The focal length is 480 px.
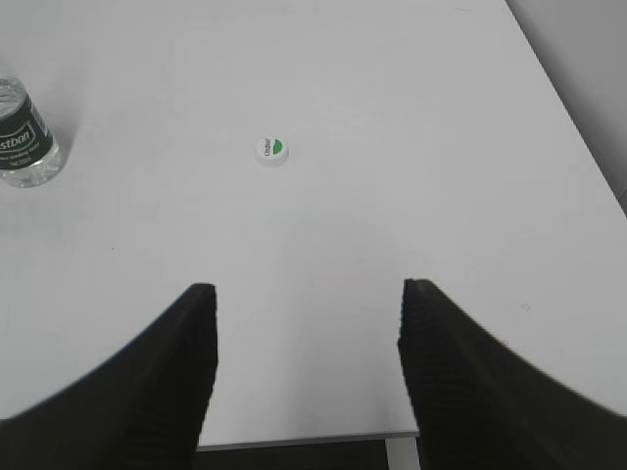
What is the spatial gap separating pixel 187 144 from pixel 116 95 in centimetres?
11.7

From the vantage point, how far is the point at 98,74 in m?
0.56

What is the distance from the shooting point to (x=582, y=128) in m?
0.54

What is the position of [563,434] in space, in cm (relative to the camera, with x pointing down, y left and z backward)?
(2.7, -3.1, -6.1)

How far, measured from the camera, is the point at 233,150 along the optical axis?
0.48m

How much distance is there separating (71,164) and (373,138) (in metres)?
0.30

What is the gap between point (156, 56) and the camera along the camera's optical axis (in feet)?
1.90

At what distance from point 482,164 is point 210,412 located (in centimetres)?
33.4

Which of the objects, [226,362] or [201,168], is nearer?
[226,362]

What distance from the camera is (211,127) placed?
0.50 m

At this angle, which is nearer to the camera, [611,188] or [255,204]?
[255,204]

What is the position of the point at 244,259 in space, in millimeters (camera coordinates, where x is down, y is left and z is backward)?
(36, 60, -404)

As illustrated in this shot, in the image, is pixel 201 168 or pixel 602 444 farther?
pixel 201 168

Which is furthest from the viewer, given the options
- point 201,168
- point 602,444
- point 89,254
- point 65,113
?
point 65,113

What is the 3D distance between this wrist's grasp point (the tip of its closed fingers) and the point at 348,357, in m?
0.25

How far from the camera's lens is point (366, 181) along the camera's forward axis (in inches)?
18.09

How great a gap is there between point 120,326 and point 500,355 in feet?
1.11

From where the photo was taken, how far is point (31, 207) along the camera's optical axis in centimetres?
43.5

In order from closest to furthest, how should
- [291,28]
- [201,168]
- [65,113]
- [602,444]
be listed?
[602,444], [201,168], [65,113], [291,28]

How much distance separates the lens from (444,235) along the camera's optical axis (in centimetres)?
42.2

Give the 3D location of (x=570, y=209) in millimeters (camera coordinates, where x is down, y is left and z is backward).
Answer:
(-7, -233, -442)

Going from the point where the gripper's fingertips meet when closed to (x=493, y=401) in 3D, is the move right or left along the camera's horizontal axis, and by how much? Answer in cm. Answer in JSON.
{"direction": "right", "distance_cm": 2.7}

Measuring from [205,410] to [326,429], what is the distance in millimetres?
237

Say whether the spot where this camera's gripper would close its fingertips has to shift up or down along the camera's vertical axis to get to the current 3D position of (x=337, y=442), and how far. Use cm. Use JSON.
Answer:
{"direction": "down", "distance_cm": 12.6}

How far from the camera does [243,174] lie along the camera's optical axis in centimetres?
46.4

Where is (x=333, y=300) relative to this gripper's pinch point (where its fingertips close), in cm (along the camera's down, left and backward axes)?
(4.1, -1.5, -26.1)

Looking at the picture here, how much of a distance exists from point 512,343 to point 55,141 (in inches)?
17.12
